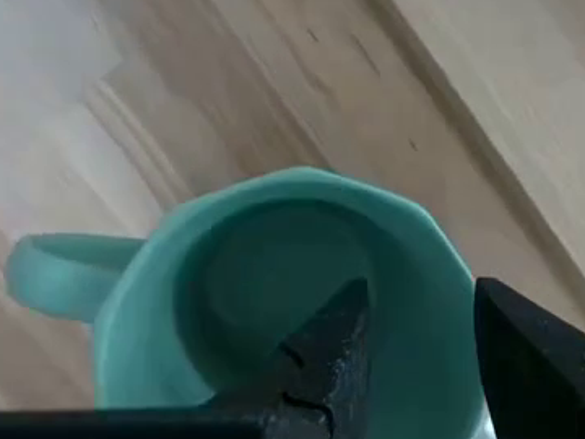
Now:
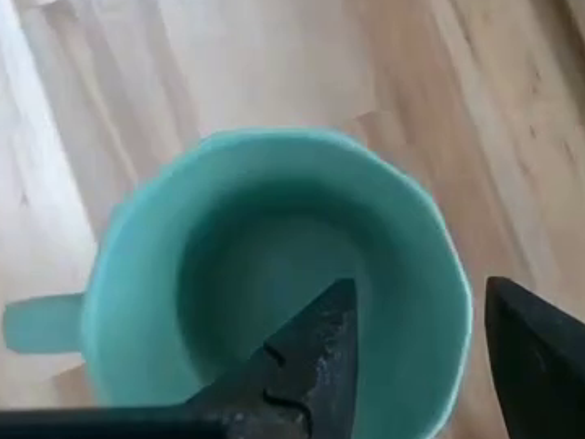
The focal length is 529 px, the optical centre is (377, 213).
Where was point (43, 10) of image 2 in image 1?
out of view
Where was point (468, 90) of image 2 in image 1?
[225, 6]
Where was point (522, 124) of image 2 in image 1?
[299, 29]
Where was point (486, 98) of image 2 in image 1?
[249, 10]
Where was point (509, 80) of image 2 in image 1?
out of view
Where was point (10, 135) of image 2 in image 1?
out of view
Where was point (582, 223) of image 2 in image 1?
[394, 123]
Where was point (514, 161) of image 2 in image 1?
[300, 76]
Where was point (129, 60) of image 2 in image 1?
out of view
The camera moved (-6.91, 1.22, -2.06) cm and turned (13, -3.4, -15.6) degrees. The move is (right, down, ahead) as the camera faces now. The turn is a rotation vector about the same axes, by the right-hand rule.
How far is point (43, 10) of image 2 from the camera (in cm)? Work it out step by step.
Same point in image 1: out of view, so can't triangulate
Depth by eye: about 21.4 cm
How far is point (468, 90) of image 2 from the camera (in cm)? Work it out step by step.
Same point in image 1: (225, 6)
Lens distortion: small
With the camera's turn undone = (225, 6) rotated by (-13, 3.4, 15.6) degrees = (308, 110)
Disparity in x = 308 - 468 = -160 px
Pixels from centre = 308 - 377 = -69 px
Depth = (focal length * move right - pixels from centre * move ahead) / disparity = (529 * (-6.91) - (-69) * (-2.06)) / (-160) = (-3655.39 - 142.14) / (-160) = -3797.53 / (-160) = 23.7 cm
